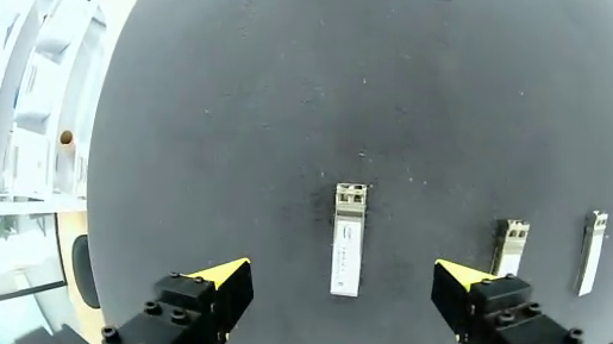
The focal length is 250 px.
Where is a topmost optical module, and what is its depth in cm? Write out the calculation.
Location: (346, 238)
Edge pixels: (333, 238), (362, 240)
Apparent span = √((362 - 333)² + (240 - 238)²) = 29 px
Actual span ≈ 1.4 cm
Distance from the camera = focal length · actual span / apparent span = 250 · 1.4 / 29 = 12.1 cm
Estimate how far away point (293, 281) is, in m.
0.126
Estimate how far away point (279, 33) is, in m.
0.137
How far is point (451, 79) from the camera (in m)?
0.121
